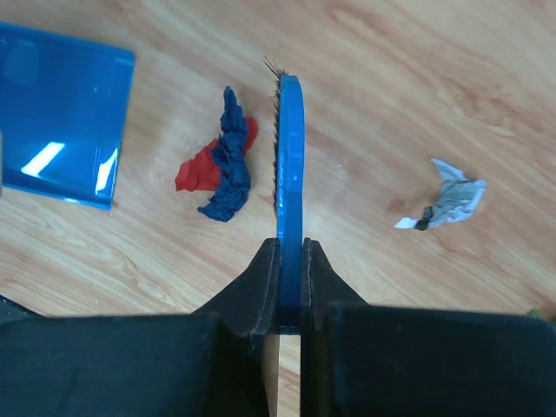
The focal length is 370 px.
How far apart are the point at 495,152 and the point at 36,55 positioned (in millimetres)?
384

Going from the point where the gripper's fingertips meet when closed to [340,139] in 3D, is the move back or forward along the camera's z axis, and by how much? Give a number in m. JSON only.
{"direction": "forward", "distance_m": 0.161}

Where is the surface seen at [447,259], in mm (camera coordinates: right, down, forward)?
(155, 46, 334)

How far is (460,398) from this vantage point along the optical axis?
0.095ft

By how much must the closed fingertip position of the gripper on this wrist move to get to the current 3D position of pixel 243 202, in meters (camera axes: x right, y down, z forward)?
(-0.028, -0.022, 0.170)

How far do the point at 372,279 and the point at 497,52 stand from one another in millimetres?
218

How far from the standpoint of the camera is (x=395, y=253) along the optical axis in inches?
13.10

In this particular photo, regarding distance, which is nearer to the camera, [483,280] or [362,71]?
[362,71]

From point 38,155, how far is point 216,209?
0.153 meters

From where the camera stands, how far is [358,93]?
30.2 cm

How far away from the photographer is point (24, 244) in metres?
0.329

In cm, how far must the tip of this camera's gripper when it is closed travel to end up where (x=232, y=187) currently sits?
16.9

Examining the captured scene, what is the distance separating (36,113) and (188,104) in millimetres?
122

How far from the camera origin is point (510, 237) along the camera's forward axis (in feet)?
1.082

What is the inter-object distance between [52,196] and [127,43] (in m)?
0.141

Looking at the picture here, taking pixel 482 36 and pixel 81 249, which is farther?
pixel 81 249

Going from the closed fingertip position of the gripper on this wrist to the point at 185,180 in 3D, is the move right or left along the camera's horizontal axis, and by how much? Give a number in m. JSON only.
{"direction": "left", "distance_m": 0.073}

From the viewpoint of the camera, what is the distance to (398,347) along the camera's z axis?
32 mm

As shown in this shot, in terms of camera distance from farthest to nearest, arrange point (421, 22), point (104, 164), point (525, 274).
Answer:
point (525, 274) > point (104, 164) > point (421, 22)

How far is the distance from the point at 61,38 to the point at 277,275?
0.962ft

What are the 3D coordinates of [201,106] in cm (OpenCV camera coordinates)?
(-6.2, -8.3, 30.4)

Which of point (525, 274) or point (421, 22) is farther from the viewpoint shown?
point (525, 274)

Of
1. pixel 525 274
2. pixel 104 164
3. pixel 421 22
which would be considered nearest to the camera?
pixel 421 22

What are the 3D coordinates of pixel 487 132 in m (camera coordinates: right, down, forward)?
(0.179, -0.065, 0.309)

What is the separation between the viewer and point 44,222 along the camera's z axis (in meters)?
0.325

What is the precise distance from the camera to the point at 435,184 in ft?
1.046

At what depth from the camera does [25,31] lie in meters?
0.288
